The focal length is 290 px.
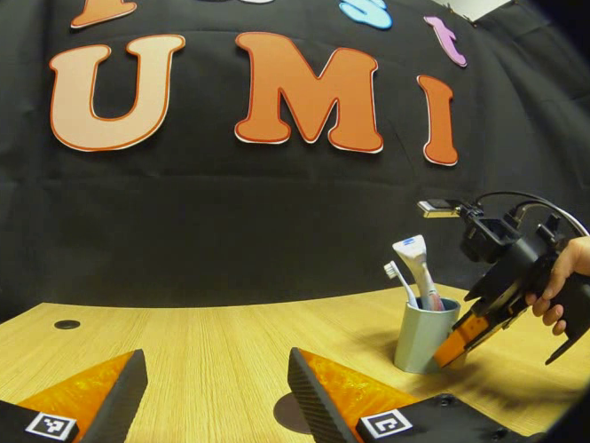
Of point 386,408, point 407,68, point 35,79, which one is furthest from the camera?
point 407,68

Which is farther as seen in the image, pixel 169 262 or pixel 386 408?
pixel 169 262

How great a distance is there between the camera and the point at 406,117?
0.700 m

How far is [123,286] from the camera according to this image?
0.487 metres

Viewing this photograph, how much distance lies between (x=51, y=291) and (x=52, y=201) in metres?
0.231

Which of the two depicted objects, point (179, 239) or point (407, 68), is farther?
point (407, 68)

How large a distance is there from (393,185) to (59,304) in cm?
85.4

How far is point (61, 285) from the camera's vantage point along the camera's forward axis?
1.420ft

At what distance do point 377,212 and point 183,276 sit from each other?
481mm

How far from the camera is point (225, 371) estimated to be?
1.051 ft

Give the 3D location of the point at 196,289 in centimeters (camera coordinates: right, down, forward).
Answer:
(-19.9, 16.2, 54.6)

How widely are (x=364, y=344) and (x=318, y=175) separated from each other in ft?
1.284

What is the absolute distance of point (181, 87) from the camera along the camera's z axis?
48.0 cm

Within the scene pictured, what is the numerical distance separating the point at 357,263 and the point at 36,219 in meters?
0.735

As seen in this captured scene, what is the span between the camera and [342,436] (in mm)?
65

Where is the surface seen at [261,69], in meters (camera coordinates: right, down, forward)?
(-0.048, -0.372, 0.536)

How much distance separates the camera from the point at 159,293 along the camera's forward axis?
0.518 m

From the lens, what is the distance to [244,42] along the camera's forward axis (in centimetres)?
51.3

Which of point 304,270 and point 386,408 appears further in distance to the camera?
point 304,270

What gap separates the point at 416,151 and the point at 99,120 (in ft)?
2.520

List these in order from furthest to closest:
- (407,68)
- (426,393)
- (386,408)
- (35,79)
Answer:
(407,68) → (35,79) → (426,393) → (386,408)

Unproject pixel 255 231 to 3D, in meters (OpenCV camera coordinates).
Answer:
(-0.081, 0.022, 0.576)

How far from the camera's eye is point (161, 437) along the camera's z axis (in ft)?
0.551
